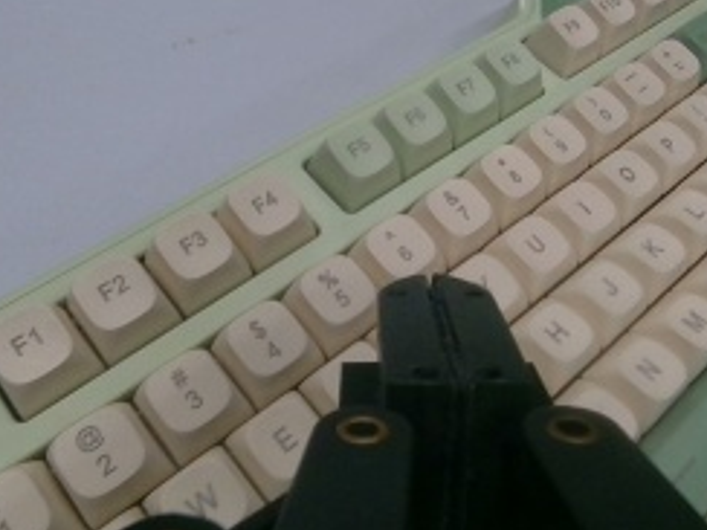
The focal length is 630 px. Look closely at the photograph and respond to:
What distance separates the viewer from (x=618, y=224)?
0.534ft

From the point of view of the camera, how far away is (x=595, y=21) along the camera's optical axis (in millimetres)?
199

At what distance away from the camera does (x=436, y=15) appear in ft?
0.831

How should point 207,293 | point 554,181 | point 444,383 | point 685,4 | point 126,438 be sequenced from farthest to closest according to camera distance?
point 685,4, point 554,181, point 207,293, point 126,438, point 444,383

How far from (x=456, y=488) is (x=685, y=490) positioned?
7.4 cm

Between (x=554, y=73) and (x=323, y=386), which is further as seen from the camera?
(x=554, y=73)

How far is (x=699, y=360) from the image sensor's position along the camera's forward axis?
13.9 cm

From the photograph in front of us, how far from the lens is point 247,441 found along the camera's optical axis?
0.119m

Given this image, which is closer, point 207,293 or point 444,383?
point 444,383

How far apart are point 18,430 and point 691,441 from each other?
135 mm

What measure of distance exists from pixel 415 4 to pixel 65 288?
0.187 meters

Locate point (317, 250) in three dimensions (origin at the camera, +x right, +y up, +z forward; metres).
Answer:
(-0.009, 0.003, 0.149)

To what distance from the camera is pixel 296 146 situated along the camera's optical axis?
163 mm

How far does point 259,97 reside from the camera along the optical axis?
0.722ft

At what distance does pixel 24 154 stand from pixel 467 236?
0.465ft

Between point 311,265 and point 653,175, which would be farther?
point 653,175

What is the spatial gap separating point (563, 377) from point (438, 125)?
0.071 m

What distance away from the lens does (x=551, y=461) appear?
0.063 m

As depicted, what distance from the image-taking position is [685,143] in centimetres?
17.7

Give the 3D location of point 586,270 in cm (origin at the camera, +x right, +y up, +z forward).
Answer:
(5.7, -0.2, 15.2)

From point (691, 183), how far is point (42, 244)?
0.182 m

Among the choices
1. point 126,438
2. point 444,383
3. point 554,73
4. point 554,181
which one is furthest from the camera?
point 554,73

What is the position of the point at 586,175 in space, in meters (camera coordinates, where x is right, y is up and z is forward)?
(0.062, 0.024, 0.168)
